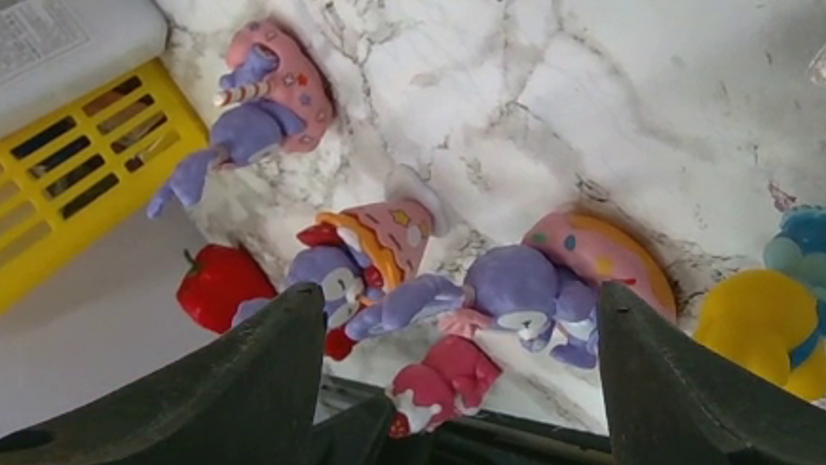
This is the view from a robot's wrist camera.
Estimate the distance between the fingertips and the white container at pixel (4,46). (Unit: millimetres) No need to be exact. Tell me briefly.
Around 377 millimeters, I'd say.
